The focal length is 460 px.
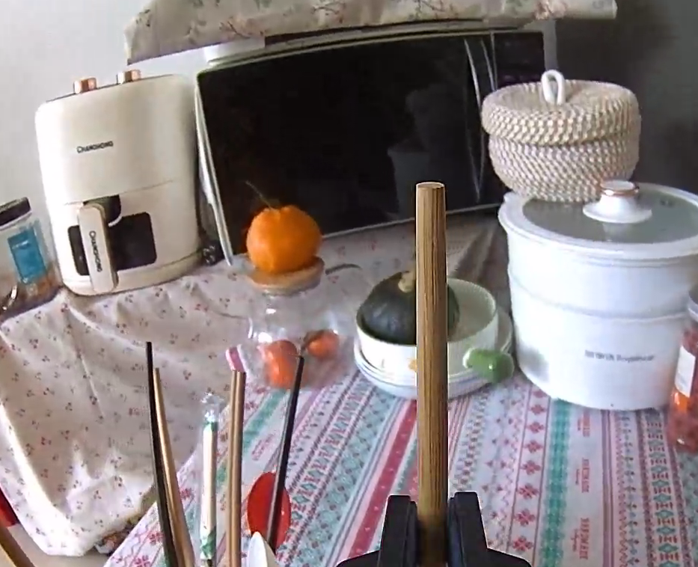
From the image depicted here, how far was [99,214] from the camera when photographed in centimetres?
66.5

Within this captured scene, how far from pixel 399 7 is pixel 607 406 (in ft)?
1.699

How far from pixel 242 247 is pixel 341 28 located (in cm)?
30.5

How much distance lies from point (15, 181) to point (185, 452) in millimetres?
614

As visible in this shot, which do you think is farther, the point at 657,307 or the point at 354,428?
the point at 354,428

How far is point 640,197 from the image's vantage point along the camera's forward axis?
0.521 meters

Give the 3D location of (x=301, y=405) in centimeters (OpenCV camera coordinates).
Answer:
(-5.3, 13.2, 59.5)

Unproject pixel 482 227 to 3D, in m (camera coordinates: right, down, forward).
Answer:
(0.194, -0.086, 0.801)

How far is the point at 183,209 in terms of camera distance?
779 millimetres

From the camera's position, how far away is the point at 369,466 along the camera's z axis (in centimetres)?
49.2

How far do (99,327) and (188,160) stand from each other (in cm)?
27.3

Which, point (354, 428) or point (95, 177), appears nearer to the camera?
point (354, 428)

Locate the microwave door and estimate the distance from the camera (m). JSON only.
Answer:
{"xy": [354, 118], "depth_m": 0.685}

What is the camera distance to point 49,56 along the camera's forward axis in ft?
2.816

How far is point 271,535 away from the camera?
26.1 centimetres

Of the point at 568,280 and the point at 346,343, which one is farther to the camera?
the point at 346,343

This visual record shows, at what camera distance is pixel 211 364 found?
807 millimetres

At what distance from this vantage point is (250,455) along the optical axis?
1.750 ft
